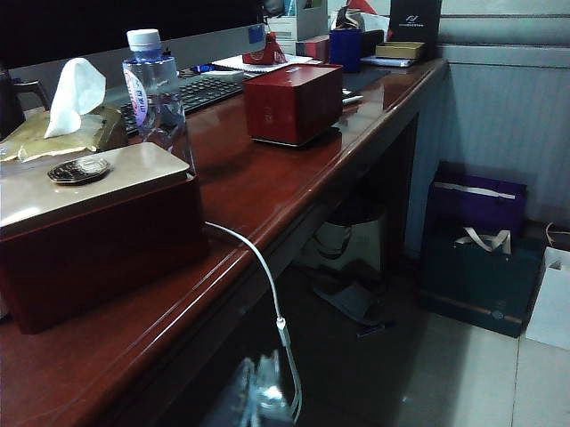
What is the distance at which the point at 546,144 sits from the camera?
1208 mm

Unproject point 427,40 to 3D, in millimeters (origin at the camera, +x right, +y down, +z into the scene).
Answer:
(414, -517, 1224)

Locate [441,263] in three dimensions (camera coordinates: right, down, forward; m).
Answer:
(0.489, 0.167, 1.315)

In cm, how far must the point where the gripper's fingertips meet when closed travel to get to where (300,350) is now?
125.8

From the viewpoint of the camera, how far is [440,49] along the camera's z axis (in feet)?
4.083

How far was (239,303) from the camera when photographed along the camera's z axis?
370mm

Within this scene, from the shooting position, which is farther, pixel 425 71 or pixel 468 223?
pixel 468 223

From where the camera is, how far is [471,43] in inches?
48.13

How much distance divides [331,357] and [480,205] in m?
0.659

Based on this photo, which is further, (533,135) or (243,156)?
(533,135)

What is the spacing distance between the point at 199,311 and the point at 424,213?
1.309 metres

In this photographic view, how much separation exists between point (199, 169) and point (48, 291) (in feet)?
0.969

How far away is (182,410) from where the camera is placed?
31.9 centimetres

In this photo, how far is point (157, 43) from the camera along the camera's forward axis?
1.427 feet

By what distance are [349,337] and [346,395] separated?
0.212 meters

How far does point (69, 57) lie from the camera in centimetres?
64.3

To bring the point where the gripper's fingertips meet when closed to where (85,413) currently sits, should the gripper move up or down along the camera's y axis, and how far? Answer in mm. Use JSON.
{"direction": "down", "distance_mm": 85}

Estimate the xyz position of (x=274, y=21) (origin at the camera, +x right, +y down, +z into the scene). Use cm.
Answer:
(-4.8, -59.5, 126.9)

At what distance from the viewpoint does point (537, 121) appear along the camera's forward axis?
1.197 meters

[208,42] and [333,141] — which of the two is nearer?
[333,141]

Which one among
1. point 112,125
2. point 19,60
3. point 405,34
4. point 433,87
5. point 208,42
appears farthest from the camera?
point 405,34

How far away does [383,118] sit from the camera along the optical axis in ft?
2.412

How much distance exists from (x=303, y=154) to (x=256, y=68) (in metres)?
0.558

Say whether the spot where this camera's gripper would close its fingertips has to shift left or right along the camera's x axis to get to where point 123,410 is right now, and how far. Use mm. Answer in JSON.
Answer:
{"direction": "left", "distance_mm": 100}

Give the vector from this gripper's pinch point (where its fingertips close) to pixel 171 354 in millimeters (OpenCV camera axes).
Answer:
(-79, 68, 204)

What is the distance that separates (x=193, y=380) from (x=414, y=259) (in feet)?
4.543

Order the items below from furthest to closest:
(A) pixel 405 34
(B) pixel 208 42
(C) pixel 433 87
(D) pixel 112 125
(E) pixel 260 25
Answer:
(A) pixel 405 34 → (C) pixel 433 87 → (E) pixel 260 25 → (B) pixel 208 42 → (D) pixel 112 125
